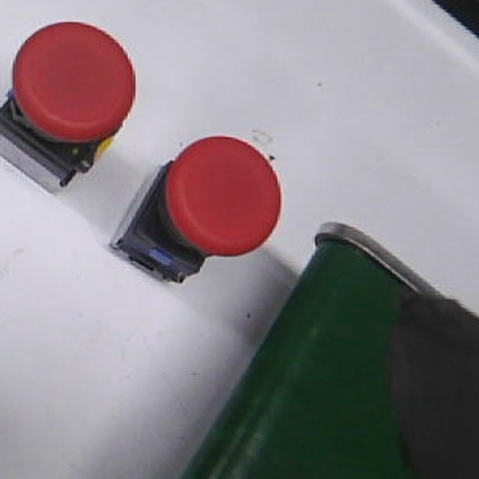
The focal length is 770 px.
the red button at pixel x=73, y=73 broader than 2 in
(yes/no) no
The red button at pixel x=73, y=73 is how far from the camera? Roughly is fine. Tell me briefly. The camera is separated from the red button at pixel x=73, y=73 by 9 in.
